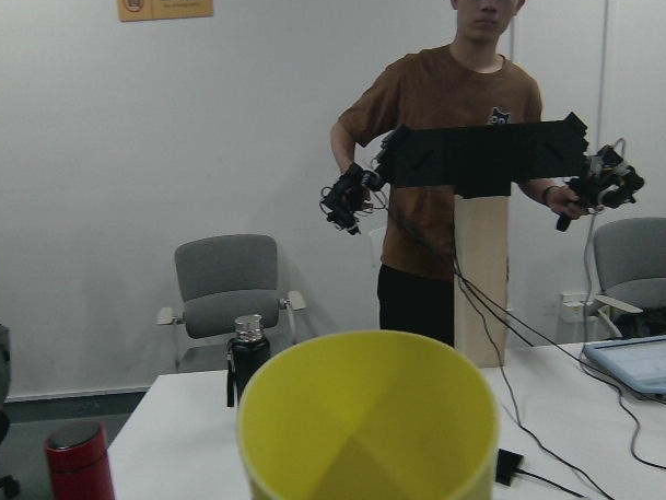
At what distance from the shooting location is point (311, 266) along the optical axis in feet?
7.702

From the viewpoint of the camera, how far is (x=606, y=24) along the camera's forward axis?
2149 millimetres

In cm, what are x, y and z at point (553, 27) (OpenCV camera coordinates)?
(93.9, -94.4, 214.4)

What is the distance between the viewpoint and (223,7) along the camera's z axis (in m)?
2.056

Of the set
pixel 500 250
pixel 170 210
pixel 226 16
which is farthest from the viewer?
pixel 170 210

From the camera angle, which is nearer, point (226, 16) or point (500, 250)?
point (500, 250)

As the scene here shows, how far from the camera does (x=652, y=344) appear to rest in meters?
1.136

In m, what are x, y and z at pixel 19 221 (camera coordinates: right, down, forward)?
(-1.382, -0.125, 2.237)

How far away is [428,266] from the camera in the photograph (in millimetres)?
1391

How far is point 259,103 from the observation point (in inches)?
85.10

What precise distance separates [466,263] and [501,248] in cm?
7.8

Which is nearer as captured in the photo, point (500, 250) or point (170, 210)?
point (500, 250)

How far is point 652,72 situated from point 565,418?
1.959m

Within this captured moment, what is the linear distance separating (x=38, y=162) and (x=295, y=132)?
110.8 centimetres

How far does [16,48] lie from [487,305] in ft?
6.897

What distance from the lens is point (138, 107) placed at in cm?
213.9

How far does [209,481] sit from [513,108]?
114.2cm

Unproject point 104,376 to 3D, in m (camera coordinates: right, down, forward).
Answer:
(-1.092, 0.606, 2.432)

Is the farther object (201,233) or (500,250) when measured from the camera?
(201,233)

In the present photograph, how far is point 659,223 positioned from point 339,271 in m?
1.394

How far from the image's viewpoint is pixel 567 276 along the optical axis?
242.8 cm

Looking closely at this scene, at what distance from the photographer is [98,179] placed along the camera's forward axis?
2.205m

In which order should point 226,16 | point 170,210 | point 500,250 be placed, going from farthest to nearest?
point 170,210 > point 226,16 > point 500,250
